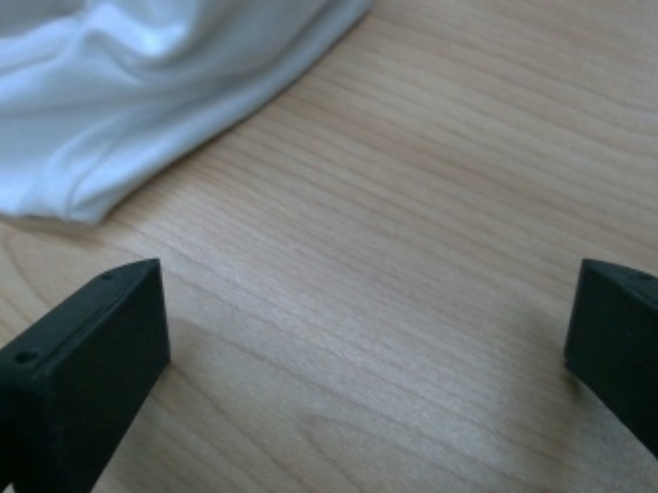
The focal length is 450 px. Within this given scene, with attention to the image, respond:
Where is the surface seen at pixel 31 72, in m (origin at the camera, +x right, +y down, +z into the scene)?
(-0.074, -0.043, 0.110)

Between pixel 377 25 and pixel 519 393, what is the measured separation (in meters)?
0.123

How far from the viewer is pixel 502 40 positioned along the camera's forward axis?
150 millimetres

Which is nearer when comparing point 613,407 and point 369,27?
point 613,407

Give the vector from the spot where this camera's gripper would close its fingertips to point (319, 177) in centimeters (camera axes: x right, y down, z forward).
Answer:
(-1.1, -2.5, 1.0)

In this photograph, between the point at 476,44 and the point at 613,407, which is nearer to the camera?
the point at 613,407

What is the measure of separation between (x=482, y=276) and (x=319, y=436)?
5.4cm

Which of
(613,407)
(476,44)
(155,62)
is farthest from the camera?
(476,44)

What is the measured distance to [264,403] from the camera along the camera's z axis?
0.313ft

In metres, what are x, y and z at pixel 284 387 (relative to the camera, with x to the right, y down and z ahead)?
(-0.010, 0.031, 0.097)

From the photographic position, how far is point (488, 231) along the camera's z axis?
0.379ft

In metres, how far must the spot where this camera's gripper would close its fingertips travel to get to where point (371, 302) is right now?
0.010

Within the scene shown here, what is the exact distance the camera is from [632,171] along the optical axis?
0.125 m

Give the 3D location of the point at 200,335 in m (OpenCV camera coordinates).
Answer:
(-0.029, 0.020, 0.102)

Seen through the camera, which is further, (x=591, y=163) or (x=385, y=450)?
(x=591, y=163)

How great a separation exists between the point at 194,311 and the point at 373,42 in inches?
4.11

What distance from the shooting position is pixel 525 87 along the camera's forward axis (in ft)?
0.458

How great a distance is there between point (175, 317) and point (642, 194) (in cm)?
12.7

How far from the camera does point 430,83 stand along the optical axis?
0.140m

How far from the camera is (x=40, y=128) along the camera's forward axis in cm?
11.3

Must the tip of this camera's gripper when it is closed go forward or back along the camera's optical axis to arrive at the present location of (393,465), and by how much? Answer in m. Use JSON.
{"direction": "back", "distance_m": 0.022}

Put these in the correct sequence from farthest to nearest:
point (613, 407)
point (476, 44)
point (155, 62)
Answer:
point (476, 44) → point (155, 62) → point (613, 407)

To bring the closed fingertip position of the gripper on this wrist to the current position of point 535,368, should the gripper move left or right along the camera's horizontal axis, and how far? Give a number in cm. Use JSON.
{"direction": "right", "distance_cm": 3.8}

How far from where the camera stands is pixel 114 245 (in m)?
0.112

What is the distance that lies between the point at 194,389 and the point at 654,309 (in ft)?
0.282

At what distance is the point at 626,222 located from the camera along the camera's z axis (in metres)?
0.117

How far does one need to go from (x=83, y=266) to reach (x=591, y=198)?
133mm
